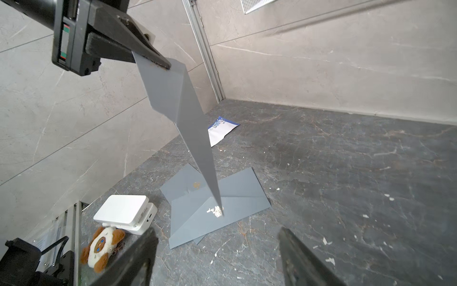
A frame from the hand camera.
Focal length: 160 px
How far do you reckon the grey envelope at pixel column 196, row 221 is from the small plush at pixel column 96, row 254?
Answer:
Approx. 0.218 m.
I'd like the real length of the grey envelope at pixel column 196, row 221, please.
Answer:
Approx. 0.217 m.
Tell me how far into the scene the small plush sits, measured from the camera.
Answer:
Approx. 0.337 m.
